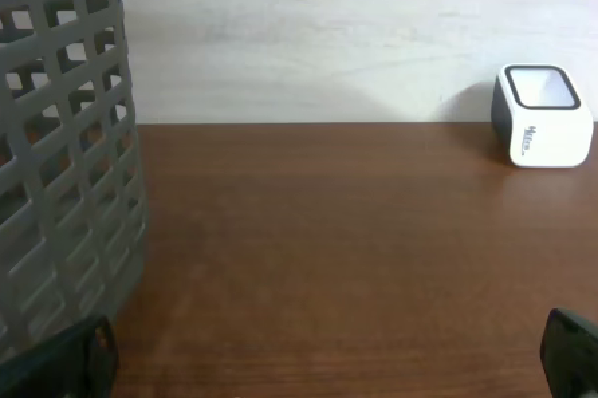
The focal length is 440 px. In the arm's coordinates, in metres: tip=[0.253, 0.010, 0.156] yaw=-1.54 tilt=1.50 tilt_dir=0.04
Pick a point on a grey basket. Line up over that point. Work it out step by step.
Grey basket: at (26, 168)
Going straight down, the gripper lands: below the image
Offset right in the image: about -0.139 m
Offset up in the image: about 0.105 m
Image right, in the arm's axes = (cos(yaw), sin(yaw)) = (cos(-1.54), sin(-1.54)) = (0.031, -1.000)
Image up, in the arm's axes = (-sin(yaw), cos(yaw)) = (1.000, 0.031)
Move = offset right * image right + offset up * image up = -0.139 * (0.031, -1.000) + 0.105 * (1.000, 0.031) = (0.101, 0.142) m
Goal = tip + move = (0.253, 0.010) + (0.101, 0.142) = (0.354, 0.152) m
Distance to move = sqrt(0.101^2 + 0.142^2) = 0.174 m
Lined up before the move (within 0.02 m)? 0.174 >= 0.02, so no
